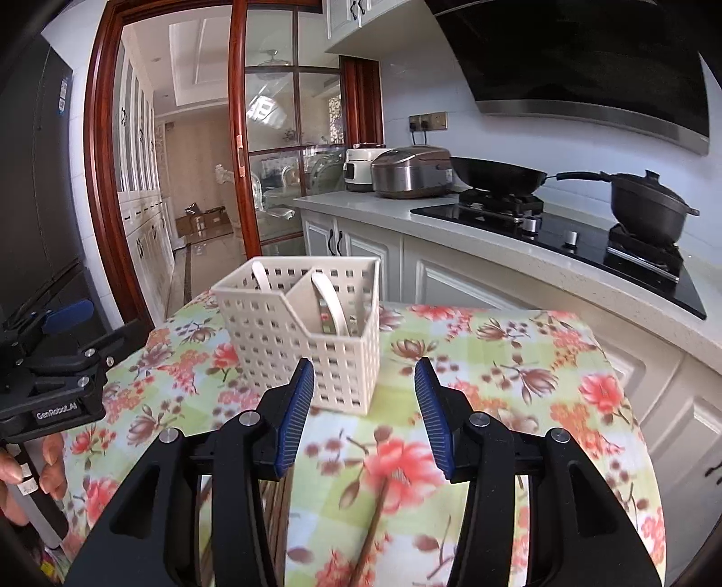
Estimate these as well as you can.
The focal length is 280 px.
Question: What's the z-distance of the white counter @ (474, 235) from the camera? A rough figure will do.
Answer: 55 cm.

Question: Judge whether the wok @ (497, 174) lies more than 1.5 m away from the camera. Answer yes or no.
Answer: No.

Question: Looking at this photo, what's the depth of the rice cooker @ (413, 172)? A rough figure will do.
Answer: 96 cm.

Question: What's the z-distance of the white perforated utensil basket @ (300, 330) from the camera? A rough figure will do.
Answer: 23 cm.

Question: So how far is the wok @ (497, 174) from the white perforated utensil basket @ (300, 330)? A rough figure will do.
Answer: 66 cm.

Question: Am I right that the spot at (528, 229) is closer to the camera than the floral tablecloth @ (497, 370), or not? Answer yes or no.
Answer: No.

